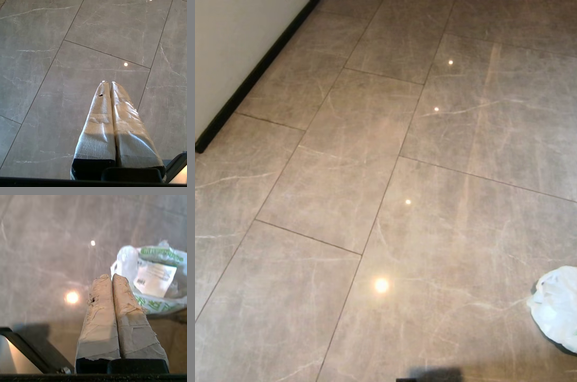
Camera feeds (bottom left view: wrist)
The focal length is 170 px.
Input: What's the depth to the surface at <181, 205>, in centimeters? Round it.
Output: I'd say 72 cm.
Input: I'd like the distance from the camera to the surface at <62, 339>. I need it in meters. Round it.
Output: Approximately 0.62 m.
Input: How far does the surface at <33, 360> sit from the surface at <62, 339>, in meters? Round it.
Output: Around 0.21 m, point to point.
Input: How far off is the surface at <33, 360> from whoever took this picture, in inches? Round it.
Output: Maybe 16 in.
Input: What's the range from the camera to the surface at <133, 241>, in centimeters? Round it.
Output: The surface at <133, 241> sits about 69 cm away.
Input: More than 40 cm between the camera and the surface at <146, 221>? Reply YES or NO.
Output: YES.
